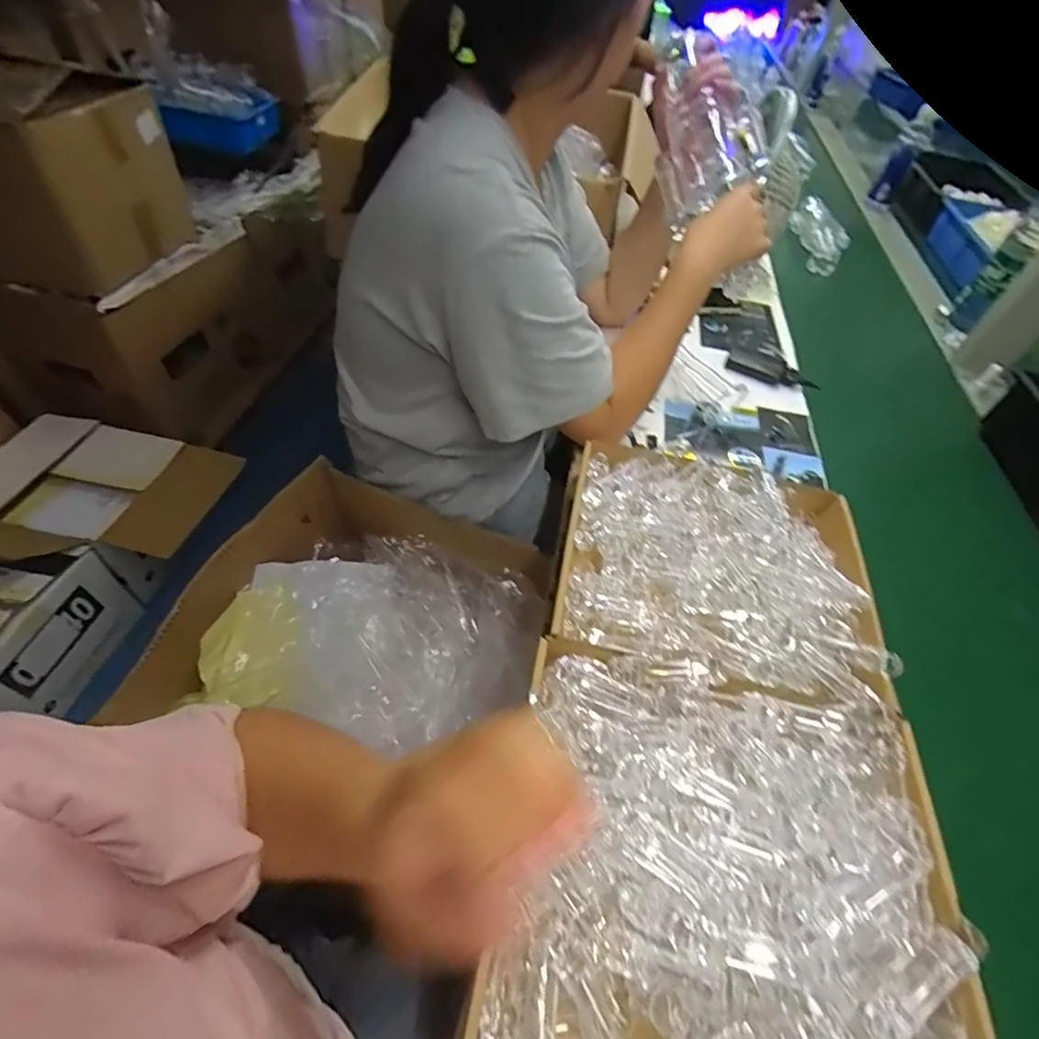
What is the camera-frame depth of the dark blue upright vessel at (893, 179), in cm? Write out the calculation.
Edge pixels: (910, 144), (875, 205)
Real size parallel to the image plane ≈ 18.7 cm
Size in pixels = sqrt((910 - 875)^2 + (205 - 144)^2) = 70 px
Focal length ≈ 530 px
Distance from the camera = focal length * real size / size in pixels = 530 * 18.7 / 70 = 141.6 cm
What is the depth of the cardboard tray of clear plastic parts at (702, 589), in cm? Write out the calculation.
Edge pixels: (561, 585), (886, 663)
Real size parallel to the image plane ≈ 34.9 cm
Size in pixels = sqrt((886 - 561)^2 + (663 - 585)^2) = 334 px
Distance from the camera = focal length * real size / size in pixels = 530 * 34.9 / 334 = 55.4 cm
